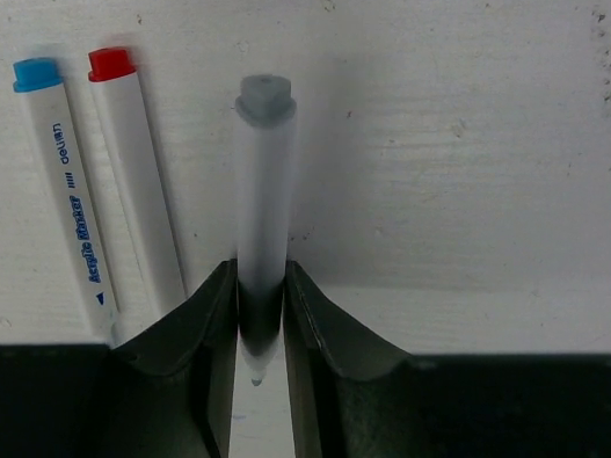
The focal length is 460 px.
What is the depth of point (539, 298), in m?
0.147
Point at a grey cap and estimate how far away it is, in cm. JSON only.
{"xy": [266, 103], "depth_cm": 10.9}
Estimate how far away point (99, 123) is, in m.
0.133
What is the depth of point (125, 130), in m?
0.126
